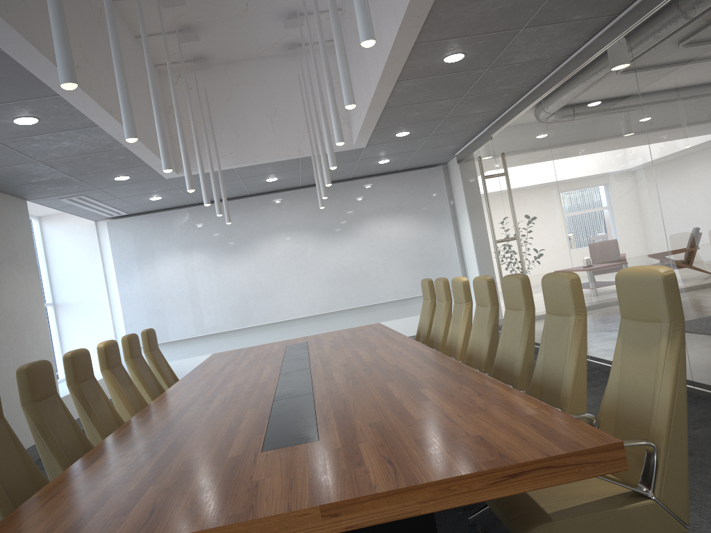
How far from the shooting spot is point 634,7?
5359 mm

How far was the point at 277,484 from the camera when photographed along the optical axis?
7.47ft

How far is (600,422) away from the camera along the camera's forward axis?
3.18 meters

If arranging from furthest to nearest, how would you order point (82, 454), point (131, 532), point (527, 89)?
1. point (527, 89)
2. point (82, 454)
3. point (131, 532)

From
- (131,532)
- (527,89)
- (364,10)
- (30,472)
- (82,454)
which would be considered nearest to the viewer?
(131,532)

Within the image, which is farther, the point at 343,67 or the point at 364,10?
the point at 343,67

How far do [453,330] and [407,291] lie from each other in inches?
234

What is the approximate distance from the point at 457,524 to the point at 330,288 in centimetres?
844

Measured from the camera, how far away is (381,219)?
1218 cm

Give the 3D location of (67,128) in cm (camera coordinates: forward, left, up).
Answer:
(600, 281, 134)

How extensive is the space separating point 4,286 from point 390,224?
6.85 m

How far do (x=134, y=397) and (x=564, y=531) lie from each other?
4.50 meters

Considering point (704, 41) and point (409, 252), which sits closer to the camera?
point (704, 41)

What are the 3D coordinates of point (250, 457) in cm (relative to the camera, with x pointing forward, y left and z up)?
(271, 46, -84)

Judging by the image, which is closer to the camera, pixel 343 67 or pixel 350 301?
pixel 343 67

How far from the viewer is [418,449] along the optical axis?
7.86 ft

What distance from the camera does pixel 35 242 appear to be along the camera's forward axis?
37.7 ft

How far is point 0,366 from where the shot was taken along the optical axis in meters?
7.33

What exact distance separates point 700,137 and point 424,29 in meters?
2.36

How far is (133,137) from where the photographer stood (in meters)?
3.65

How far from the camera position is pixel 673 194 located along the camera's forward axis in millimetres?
5319

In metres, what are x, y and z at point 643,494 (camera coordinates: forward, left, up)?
(2.63, -1.23, -0.97)

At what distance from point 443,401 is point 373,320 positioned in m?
9.20
